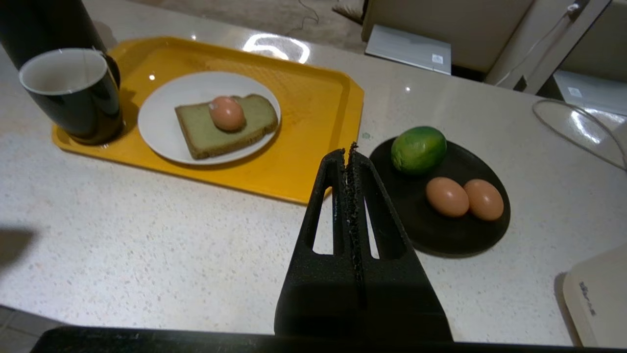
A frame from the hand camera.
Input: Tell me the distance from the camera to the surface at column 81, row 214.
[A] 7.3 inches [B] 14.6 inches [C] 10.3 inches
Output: [B]
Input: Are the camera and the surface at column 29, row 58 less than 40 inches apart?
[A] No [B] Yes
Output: [B]
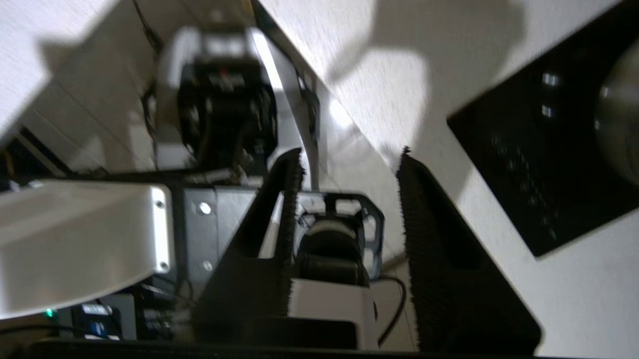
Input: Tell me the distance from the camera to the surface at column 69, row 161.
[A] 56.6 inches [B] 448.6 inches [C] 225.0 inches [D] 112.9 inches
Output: [A]
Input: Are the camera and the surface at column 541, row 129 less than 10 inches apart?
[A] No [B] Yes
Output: [A]
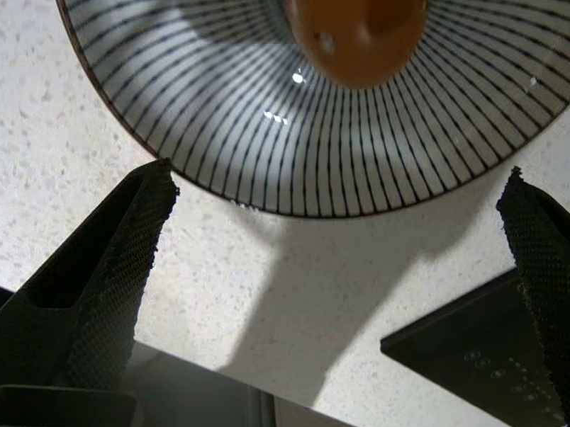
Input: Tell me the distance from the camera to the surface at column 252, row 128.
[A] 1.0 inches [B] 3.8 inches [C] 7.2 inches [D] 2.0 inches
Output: [C]
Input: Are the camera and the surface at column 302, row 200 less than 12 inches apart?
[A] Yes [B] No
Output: [A]
